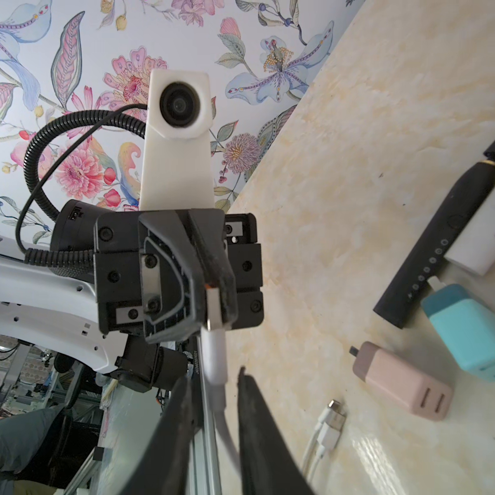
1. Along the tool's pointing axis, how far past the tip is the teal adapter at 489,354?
0.047 m
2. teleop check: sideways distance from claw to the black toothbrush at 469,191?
Right: 0.190 m
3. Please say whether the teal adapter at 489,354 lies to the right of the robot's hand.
Yes
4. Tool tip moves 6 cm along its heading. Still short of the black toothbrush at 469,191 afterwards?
Yes
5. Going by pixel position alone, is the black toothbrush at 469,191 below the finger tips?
No
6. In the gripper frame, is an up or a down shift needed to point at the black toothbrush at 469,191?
Up
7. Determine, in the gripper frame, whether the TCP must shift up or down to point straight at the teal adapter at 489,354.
Down
